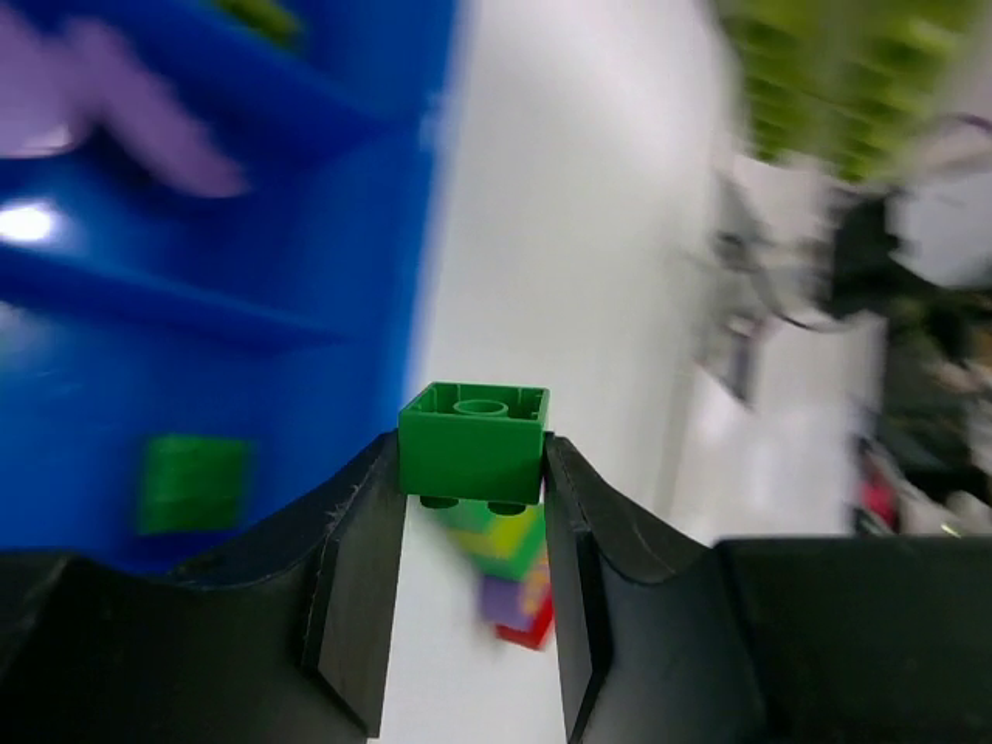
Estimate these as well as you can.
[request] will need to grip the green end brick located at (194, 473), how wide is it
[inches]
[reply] 1.3 inches
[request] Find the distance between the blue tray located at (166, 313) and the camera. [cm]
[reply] 19.8 centimeters
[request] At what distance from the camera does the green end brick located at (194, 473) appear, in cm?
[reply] 20.5 centimeters
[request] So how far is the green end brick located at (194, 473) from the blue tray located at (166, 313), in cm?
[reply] 5.4 centimeters
